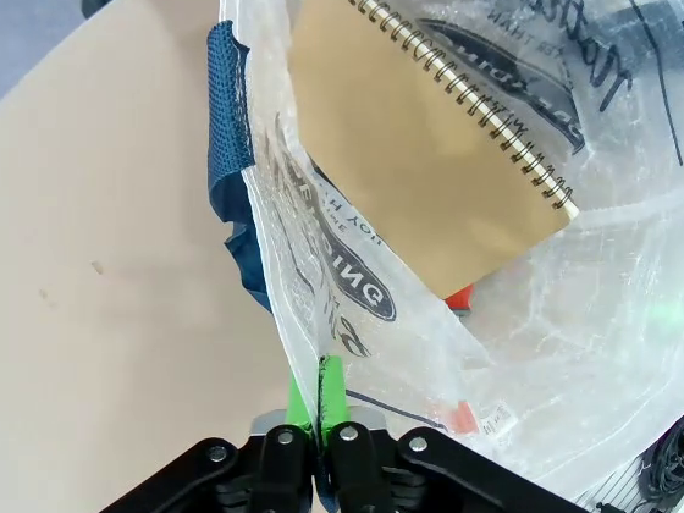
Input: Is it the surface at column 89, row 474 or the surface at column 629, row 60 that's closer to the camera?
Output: the surface at column 629, row 60
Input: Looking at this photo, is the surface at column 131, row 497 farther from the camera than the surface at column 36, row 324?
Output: no
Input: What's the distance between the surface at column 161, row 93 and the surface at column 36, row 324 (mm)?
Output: 225 millimetres
